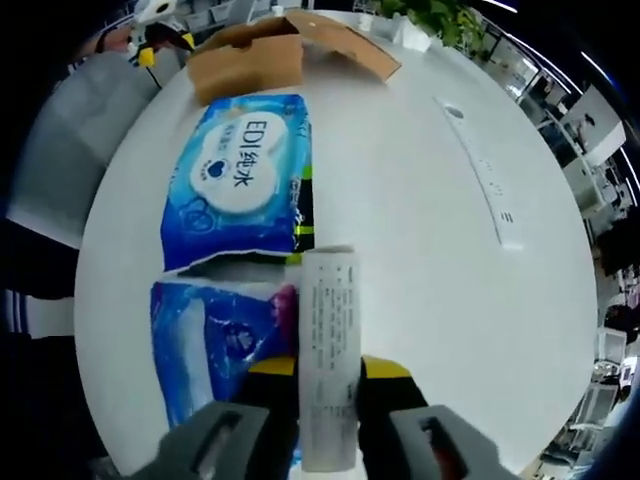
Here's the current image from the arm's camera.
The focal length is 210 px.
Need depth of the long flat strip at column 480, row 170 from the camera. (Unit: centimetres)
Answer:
The long flat strip at column 480, row 170 sits 21.9 centimetres from the camera.
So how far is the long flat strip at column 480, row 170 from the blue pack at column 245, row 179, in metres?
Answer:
The straight-line distance between the long flat strip at column 480, row 170 and the blue pack at column 245, row 179 is 0.289 metres.
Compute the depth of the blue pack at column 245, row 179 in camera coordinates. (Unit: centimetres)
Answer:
The blue pack at column 245, row 179 appears at a camera distance of 13.6 centimetres.
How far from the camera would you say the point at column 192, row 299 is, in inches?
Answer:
In camera coordinates, the point at column 192, row 299 has a depth of 3.7 inches.
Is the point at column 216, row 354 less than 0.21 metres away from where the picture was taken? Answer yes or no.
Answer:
Yes.
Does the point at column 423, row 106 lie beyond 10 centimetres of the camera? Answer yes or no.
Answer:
Yes.
